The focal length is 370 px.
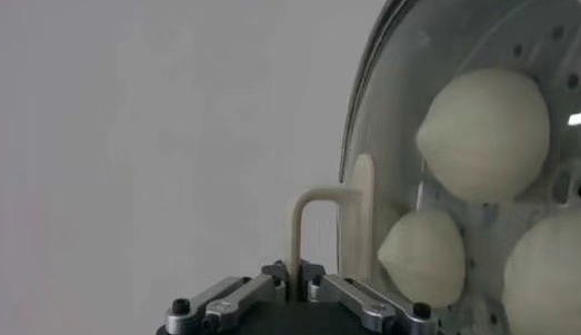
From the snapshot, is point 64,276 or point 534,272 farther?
point 64,276

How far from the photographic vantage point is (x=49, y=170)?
1.530 feet

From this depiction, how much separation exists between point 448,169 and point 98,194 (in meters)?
0.430

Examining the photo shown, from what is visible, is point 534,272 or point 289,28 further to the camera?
point 289,28

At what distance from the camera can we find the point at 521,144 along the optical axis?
19.0 cm

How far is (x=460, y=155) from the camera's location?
20.5cm

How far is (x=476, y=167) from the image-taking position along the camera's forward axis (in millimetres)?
203

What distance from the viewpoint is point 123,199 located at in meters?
0.482

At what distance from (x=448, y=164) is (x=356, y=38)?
1.076 feet

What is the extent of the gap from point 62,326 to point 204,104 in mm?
357

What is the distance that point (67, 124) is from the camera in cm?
46.9

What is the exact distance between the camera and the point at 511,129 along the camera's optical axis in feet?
0.622

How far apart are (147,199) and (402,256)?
349mm

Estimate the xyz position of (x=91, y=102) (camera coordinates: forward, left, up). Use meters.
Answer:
(0.473, 0.263, 0.085)

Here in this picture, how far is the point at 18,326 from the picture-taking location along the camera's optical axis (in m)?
0.466

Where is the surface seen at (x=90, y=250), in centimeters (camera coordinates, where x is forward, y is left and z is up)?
(47.6, 26.9, -11.2)

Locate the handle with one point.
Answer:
[296, 226]

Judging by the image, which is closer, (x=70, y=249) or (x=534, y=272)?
(x=534, y=272)
